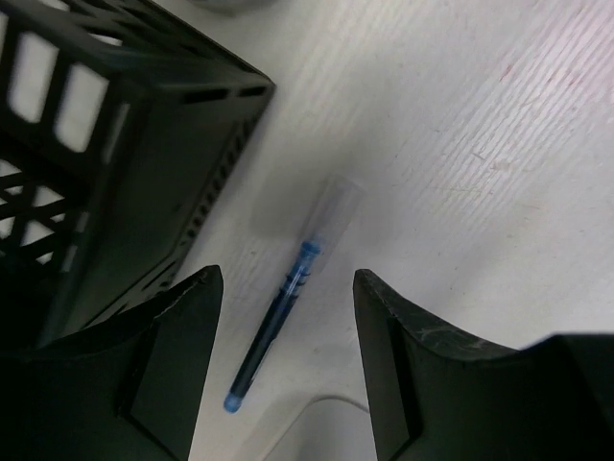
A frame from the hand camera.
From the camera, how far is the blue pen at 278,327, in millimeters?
Close to 182 mm.
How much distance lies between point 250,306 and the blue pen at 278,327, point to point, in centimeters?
Approximately 1.7 cm.
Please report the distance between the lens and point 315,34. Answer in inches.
About 5.3 in.
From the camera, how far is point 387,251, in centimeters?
It's roughly 16.0 cm from the lens.
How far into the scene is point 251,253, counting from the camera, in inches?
6.8 in, roughly.
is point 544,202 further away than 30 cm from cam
nope
